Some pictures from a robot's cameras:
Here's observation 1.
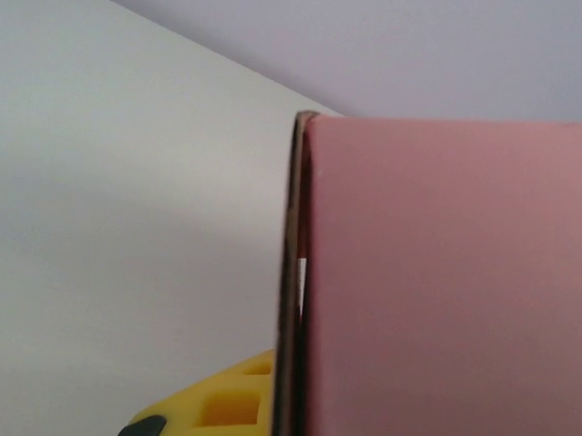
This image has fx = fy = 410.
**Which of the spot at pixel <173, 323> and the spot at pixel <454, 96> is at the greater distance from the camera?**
the spot at pixel <454, 96>

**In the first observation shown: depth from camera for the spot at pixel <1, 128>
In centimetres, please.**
28.8 centimetres

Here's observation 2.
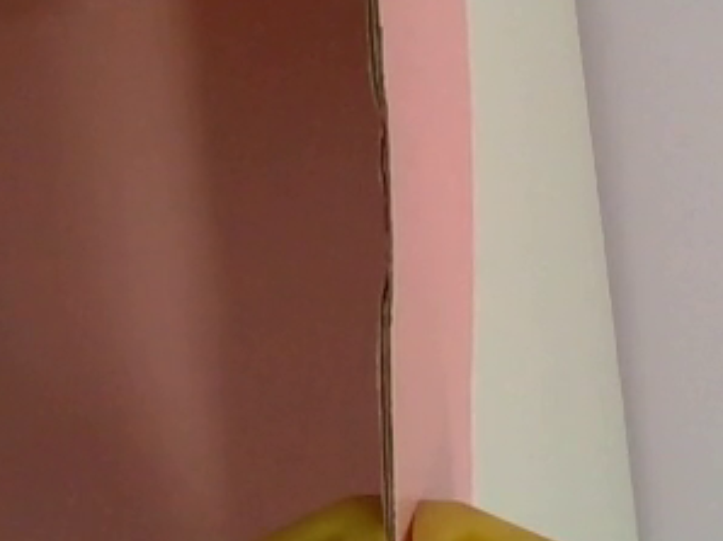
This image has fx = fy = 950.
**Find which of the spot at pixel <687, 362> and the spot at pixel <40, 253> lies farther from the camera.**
the spot at pixel <687, 362>

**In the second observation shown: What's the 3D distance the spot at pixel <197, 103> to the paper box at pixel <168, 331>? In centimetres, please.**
3.8 centimetres

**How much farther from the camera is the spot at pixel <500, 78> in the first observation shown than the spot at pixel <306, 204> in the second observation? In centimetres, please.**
41.8 centimetres

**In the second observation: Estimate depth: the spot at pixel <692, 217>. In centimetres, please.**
52.6 centimetres

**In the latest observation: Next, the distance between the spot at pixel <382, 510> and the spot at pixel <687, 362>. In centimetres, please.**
49.4 centimetres

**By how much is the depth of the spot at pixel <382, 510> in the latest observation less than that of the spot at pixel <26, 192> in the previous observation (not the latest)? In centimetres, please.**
17.8 centimetres

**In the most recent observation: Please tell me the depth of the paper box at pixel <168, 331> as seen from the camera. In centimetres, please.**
15.7 centimetres

